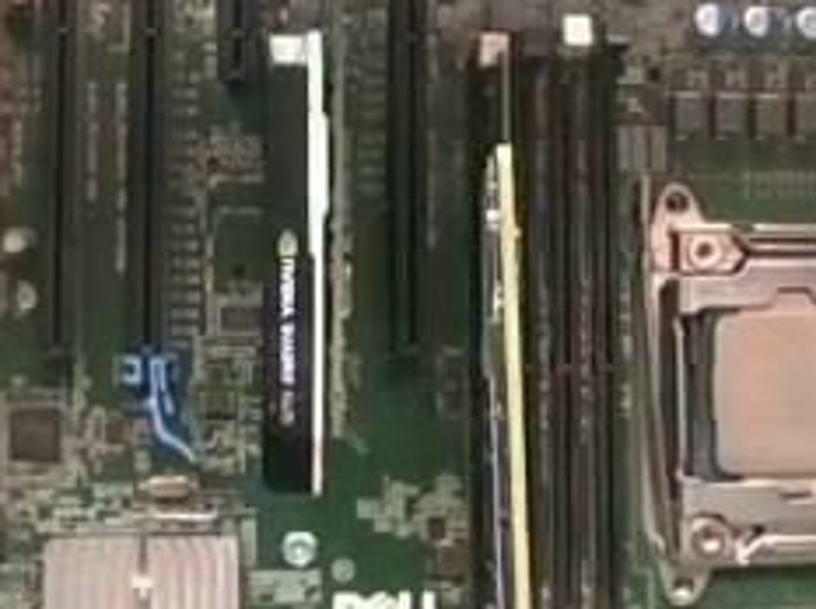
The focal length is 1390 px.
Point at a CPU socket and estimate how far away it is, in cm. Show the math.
Pixel: (786, 393)
Endpoints: (793, 225), (793, 565)
Size in the image = 565 - 225 = 340 px
Actual size ≈ 8.3 cm
Distance = focal length × actual size / size in the image = 1390 × 8.3 / 340 = 33.9 cm
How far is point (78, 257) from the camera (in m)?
0.324
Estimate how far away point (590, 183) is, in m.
0.341
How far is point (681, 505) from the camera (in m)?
0.335
